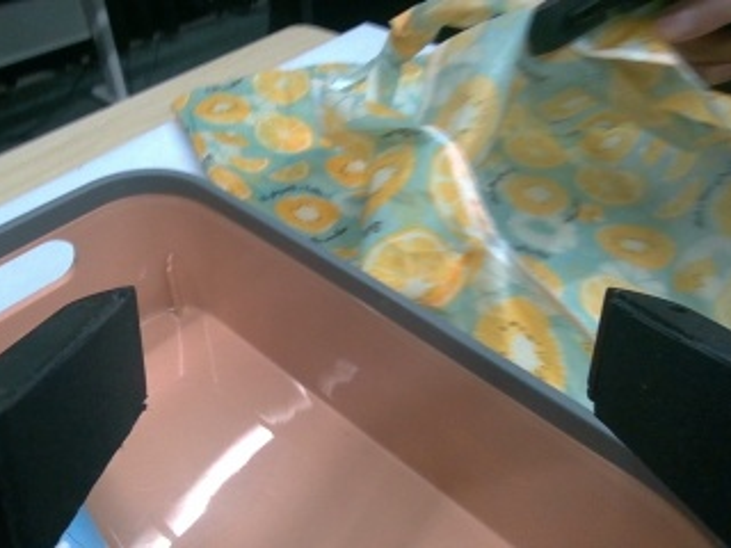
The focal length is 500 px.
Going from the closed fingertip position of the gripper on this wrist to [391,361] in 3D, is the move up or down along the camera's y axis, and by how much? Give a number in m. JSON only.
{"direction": "down", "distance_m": 0.027}

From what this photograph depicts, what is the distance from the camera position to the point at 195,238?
0.748 ft

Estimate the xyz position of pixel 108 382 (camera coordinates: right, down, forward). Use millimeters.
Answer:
(-40, 17, 73)

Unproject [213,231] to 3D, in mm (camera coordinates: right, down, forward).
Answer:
(-69, -19, 219)

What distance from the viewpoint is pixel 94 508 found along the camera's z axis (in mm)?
190

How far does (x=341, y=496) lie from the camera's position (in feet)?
0.681

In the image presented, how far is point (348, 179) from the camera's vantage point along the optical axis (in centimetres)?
34.0

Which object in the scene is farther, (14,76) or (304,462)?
(14,76)

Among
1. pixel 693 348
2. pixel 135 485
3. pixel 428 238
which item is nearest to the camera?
pixel 693 348

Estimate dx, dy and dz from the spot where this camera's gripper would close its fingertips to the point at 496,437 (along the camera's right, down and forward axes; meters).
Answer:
(0.045, 0.050, 0.062)

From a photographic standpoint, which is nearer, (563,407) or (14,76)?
(563,407)

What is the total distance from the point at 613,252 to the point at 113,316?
33.2 centimetres

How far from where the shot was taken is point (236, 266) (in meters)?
0.223

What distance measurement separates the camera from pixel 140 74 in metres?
1.762

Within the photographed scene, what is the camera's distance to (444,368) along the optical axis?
17.4cm

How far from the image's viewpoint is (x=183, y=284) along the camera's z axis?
0.822ft

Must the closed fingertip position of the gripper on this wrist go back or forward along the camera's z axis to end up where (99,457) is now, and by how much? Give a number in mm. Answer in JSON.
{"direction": "back", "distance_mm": 41}

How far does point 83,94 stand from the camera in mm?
1673

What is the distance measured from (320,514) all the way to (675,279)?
262mm

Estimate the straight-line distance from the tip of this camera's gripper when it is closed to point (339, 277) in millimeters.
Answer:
75

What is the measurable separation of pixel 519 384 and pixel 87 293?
190 mm

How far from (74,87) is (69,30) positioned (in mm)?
222

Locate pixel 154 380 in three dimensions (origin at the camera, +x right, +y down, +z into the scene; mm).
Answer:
(-104, 52, 233)

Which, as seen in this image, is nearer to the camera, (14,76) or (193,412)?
(193,412)

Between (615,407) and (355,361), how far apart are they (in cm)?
12.6

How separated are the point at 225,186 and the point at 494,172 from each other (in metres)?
0.200

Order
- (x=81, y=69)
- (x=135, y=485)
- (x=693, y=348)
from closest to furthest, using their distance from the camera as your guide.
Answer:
(x=693, y=348)
(x=135, y=485)
(x=81, y=69)
